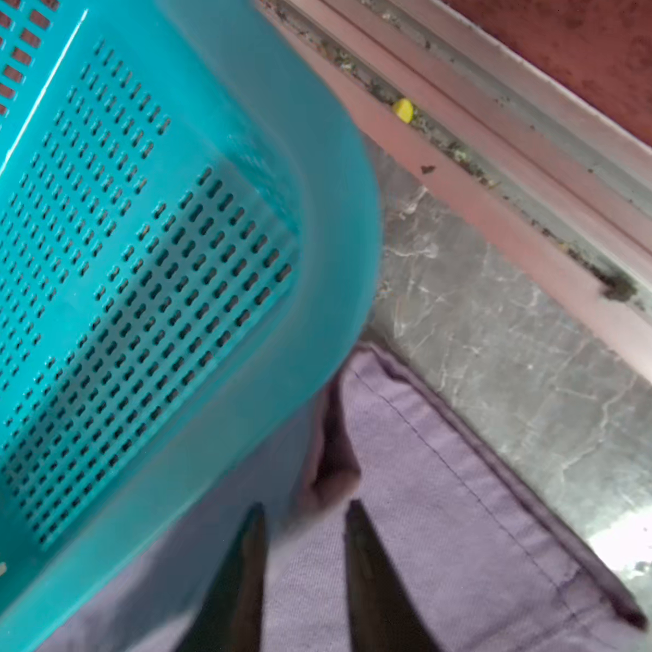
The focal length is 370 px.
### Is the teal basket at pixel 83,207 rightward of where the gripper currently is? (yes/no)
no

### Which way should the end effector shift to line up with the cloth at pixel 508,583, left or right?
right

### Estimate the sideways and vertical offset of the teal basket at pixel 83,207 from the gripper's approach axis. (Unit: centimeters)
12.4 centimeters to the left / 4.4 centimeters up

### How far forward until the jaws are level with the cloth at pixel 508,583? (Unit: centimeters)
about 2.7 centimeters

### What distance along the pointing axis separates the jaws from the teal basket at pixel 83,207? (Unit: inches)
about 6.2 inches

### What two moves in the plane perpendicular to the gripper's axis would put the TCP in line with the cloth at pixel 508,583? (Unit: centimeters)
8.7 centimeters to the right / 7.3 centimeters down

